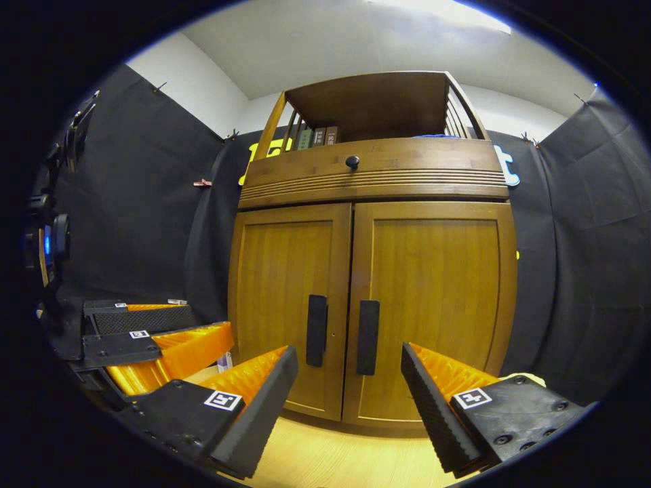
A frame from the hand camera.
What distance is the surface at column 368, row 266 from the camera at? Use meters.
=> 0.345 m.
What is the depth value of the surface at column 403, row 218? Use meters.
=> 0.336 m.
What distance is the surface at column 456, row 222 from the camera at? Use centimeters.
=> 30.0 cm.
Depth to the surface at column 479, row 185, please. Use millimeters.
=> 292 mm.
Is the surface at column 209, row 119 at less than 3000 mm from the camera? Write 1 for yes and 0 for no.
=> 1
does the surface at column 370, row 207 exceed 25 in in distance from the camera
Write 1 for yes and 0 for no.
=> 0
